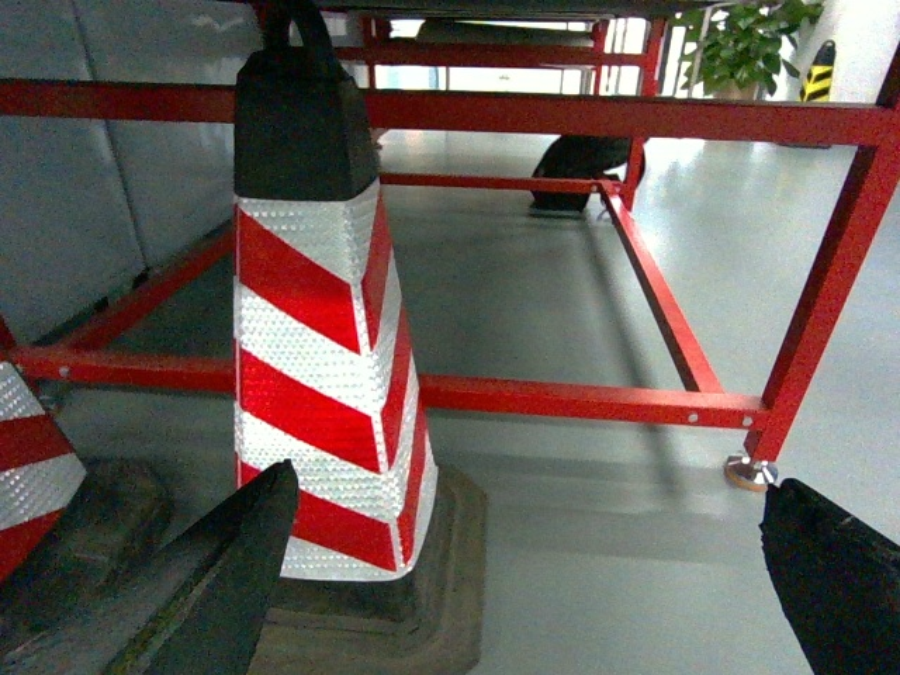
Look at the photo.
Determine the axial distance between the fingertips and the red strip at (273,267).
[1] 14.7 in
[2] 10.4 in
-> 1
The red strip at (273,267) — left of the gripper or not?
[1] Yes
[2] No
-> 1
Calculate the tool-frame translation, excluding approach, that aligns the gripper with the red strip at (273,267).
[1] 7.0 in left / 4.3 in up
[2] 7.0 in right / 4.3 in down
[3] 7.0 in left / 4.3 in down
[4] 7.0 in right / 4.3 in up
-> 3
